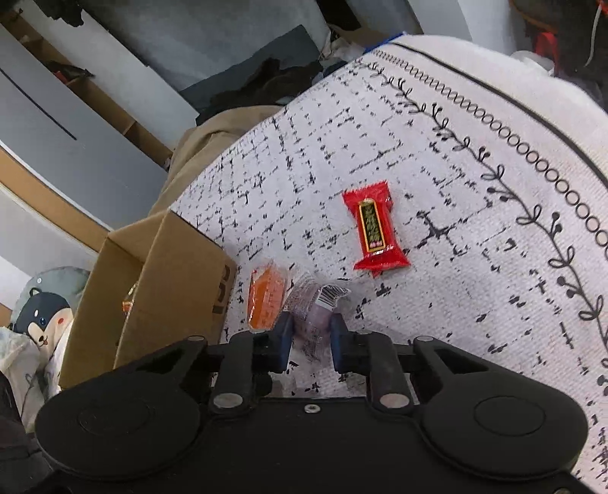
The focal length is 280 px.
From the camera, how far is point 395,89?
0.865 ft

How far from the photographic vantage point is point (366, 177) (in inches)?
8.94

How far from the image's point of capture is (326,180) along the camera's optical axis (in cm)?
25.5

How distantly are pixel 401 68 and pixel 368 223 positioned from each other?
228 millimetres

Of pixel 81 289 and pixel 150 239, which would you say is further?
pixel 81 289

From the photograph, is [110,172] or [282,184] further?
[110,172]

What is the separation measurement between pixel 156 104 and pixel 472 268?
1.887m

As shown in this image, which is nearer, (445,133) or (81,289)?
(445,133)

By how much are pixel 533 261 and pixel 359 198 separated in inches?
5.00

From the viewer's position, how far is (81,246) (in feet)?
2.801

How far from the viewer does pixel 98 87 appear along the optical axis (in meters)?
1.172

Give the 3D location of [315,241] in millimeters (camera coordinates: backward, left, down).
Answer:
(-225, -3, -6)

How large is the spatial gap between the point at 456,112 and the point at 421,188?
8.9 cm

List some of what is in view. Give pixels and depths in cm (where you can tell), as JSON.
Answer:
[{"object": "red candy bar", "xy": [374, 227], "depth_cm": 17.8}, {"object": "plush toy", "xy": [41, 319]}, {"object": "purple snack", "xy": [317, 304], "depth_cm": 13.7}, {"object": "orange snack packet", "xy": [265, 300], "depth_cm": 21.0}]

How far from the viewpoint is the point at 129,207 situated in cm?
104.2

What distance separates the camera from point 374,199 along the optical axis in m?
0.192

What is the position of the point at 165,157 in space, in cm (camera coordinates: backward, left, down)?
(-166.6, 98.9, -62.7)

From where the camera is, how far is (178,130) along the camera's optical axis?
62.67 inches
